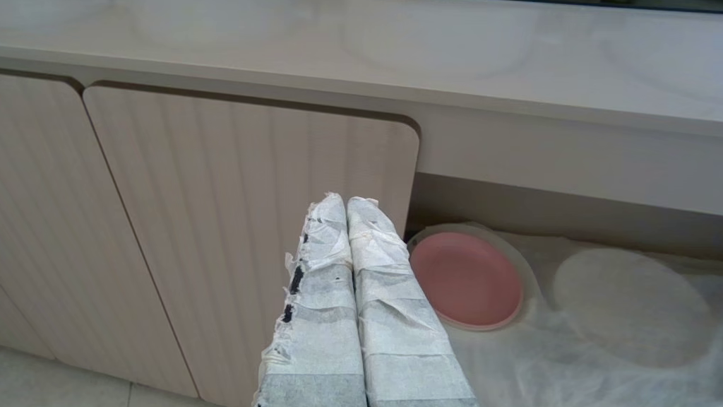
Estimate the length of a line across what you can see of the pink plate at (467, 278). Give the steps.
Actual size ≈ 20.0 cm
Endpoints: (442, 233), (496, 328)
Size in pixels = √((496 - 442)² + (328 - 233)²) = 109 px
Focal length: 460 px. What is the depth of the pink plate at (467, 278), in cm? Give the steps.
Depth = focal length × actual size / size in pixels = 460 × 20.0 / 109 = 84.4 cm
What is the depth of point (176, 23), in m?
0.57
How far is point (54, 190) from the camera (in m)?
0.69
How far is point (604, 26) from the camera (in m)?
0.55
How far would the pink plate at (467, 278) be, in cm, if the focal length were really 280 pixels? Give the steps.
Depth = focal length × actual size / size in pixels = 280 × 20.0 / 109 = 51.4 cm
